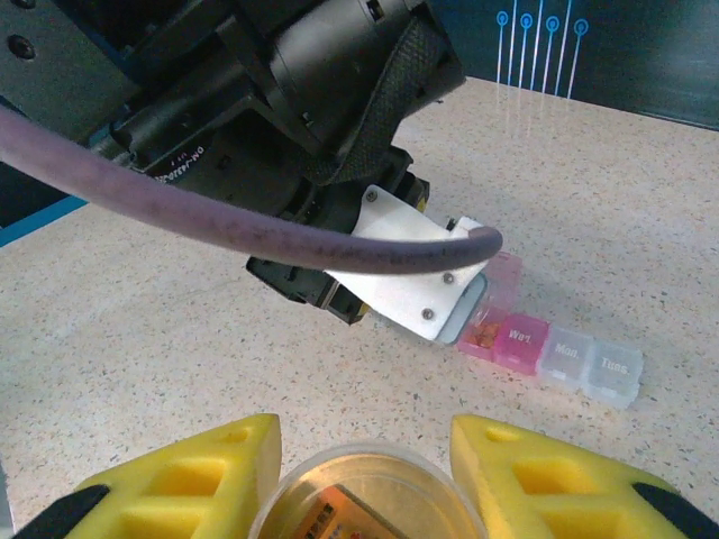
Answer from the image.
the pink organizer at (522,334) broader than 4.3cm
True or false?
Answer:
false
